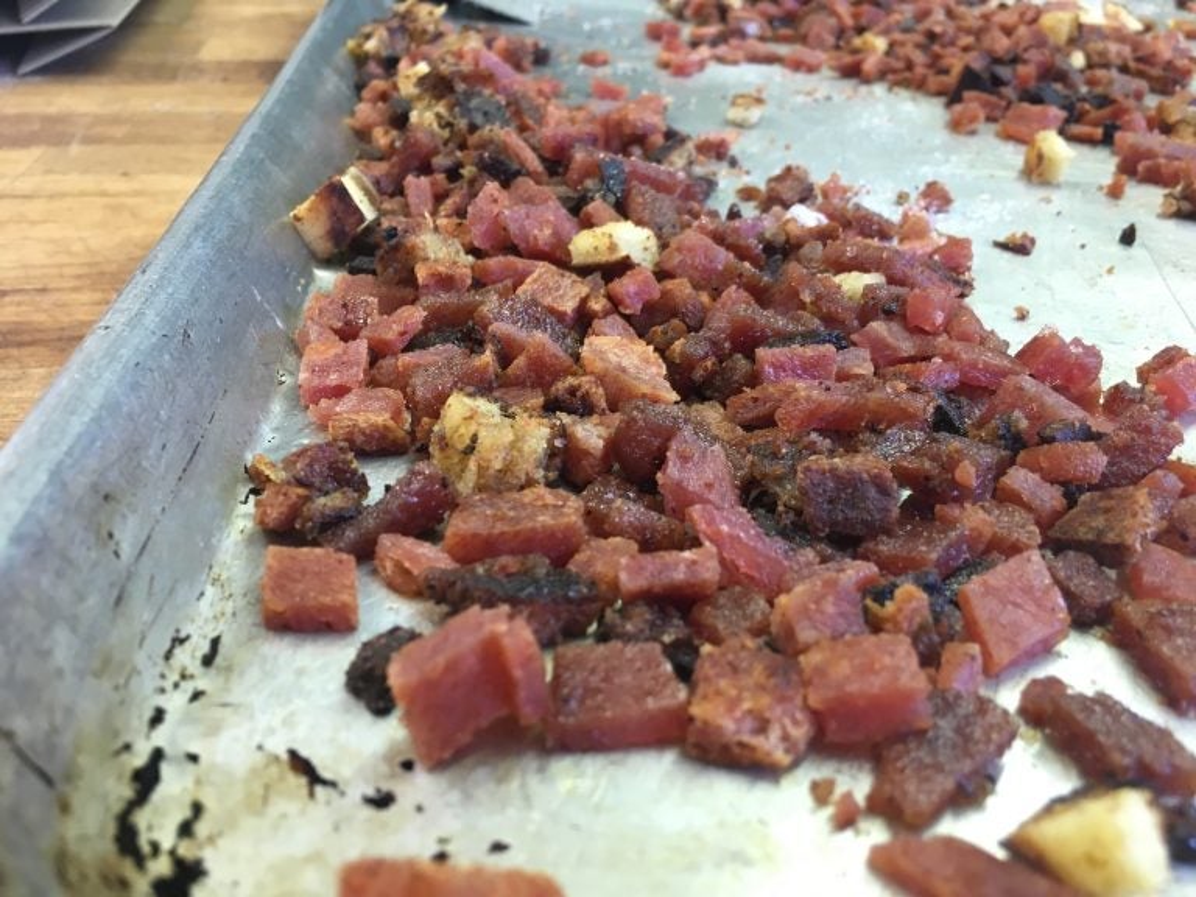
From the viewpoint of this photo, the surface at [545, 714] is 5.5 in away.
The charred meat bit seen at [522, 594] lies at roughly 5.8 in from the camera.
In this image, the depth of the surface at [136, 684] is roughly 5.7 in.
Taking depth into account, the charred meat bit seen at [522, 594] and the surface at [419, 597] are 0.6 in apart.
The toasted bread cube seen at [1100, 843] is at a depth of 5.1 in.
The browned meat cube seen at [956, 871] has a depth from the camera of 5.1 in.
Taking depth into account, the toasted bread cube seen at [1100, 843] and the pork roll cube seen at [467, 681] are 2.1 in apart.
